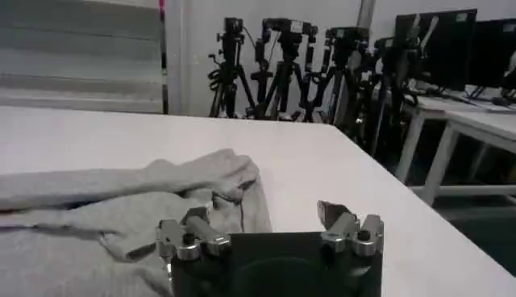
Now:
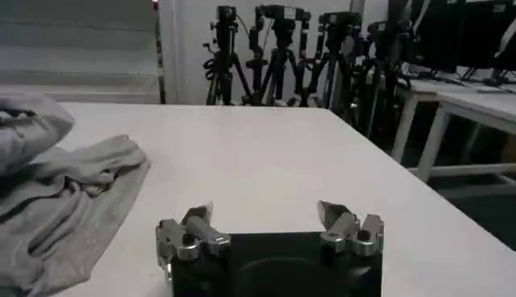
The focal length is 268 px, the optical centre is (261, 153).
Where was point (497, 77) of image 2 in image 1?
[505, 97]
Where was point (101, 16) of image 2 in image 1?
[110, 24]
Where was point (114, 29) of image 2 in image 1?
[122, 37]
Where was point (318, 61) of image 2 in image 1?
[324, 75]
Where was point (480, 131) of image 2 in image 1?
[488, 152]
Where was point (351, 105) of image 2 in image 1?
[357, 120]
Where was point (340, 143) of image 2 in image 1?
[345, 161]
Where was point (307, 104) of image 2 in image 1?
[312, 118]
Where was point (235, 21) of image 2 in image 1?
[241, 33]
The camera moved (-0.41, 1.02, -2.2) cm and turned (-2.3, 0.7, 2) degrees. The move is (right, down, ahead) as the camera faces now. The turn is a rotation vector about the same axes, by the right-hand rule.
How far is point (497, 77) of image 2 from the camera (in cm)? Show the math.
In image 1: (505, 97)
Lens distortion: small
Corrected for the turn = (505, 97) rotated by (2.3, -0.7, -2) degrees = (499, 78)
Shift in x = 499 - 497 = 2 px, too small to triangulate
Depth ≈ 150.8 cm
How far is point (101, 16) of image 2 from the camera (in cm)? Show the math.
In image 1: (110, 24)
Lens distortion: small
Corrected for the turn = (110, 24) rotated by (2.3, -0.7, -2) degrees = (98, 15)
Shift in x = 98 - 101 = -3 px, too small to triangulate
Depth ≈ 121.1 cm
